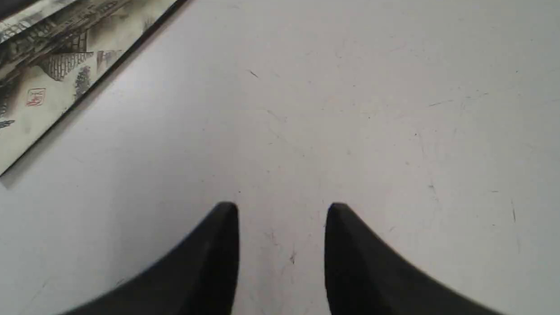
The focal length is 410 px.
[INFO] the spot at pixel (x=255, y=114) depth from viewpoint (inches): 11.2
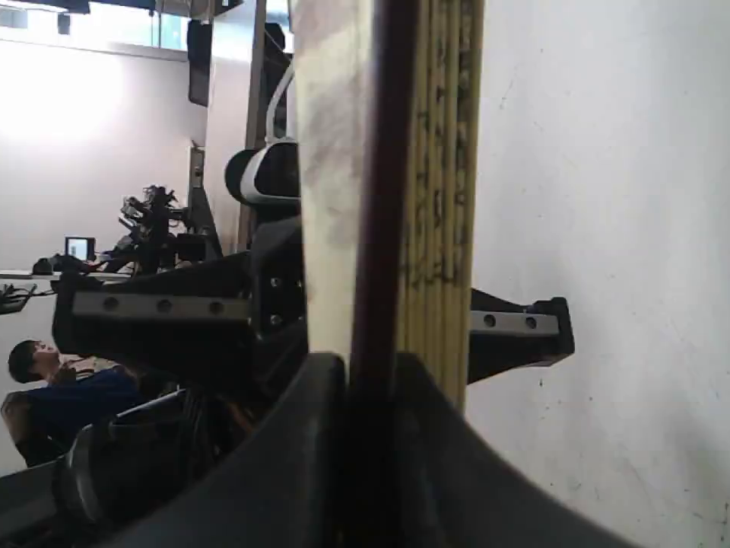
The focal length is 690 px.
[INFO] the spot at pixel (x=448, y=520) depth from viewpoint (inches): 2.6
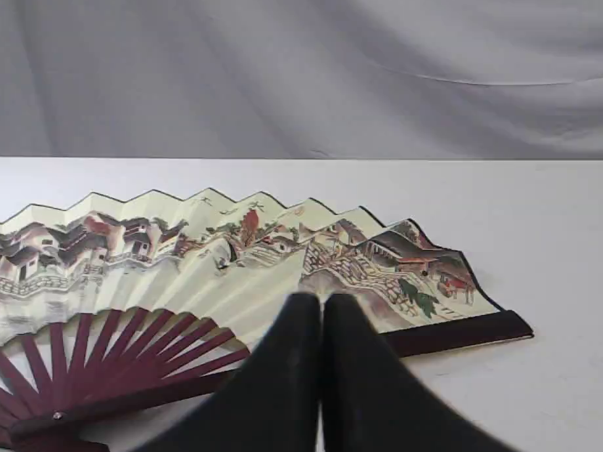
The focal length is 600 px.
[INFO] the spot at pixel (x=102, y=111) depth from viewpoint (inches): 58.4
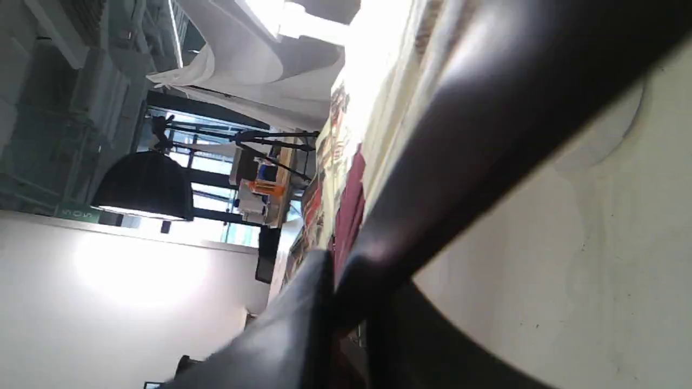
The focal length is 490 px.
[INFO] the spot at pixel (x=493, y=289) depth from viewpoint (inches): 24.0
